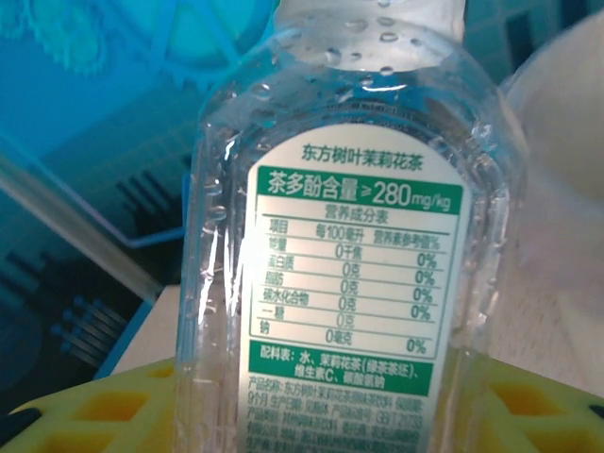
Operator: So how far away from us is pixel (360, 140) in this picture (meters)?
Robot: Approx. 0.058 meters.
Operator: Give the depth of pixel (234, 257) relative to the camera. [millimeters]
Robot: Approx. 63 millimeters.
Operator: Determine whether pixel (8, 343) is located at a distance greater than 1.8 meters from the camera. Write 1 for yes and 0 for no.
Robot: 0
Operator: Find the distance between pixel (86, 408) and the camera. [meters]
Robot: Approx. 0.062 meters.
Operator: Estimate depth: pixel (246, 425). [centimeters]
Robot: Approx. 6.6 centimeters.
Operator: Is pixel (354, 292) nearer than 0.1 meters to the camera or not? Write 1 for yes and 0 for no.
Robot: 1
